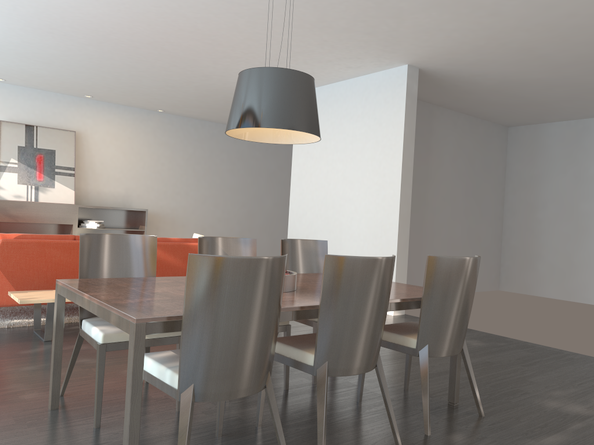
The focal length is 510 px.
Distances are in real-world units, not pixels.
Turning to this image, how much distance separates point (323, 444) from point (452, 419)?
3.50 feet

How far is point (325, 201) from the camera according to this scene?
296 inches

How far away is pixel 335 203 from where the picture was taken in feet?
24.1

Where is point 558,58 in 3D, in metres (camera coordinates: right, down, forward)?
(2.99, -1.83, 5.89)

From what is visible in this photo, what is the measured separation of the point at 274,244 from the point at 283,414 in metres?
9.41

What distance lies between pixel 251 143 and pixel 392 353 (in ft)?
26.6

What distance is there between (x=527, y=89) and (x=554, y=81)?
0.48 meters

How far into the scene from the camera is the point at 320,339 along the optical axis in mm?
2419

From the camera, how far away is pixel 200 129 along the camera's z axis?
1101 centimetres

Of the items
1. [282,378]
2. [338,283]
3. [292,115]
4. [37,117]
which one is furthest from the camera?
[37,117]

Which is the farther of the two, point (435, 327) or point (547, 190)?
point (547, 190)

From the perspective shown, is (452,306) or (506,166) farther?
(506,166)

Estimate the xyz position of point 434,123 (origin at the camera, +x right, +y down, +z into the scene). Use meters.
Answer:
(2.26, -1.56, 8.47)

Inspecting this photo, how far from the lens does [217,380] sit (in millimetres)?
2011

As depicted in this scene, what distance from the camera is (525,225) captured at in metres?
9.54

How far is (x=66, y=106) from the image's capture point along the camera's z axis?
932 cm

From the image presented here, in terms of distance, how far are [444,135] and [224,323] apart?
7435mm

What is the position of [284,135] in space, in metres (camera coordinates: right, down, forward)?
(-0.08, -0.53, 3.30)

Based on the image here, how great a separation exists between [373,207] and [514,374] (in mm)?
3115

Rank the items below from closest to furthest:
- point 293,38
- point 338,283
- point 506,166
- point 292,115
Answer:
point 338,283, point 292,115, point 293,38, point 506,166

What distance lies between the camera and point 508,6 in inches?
182

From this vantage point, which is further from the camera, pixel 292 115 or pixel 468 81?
pixel 468 81

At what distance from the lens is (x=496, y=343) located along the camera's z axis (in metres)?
5.14
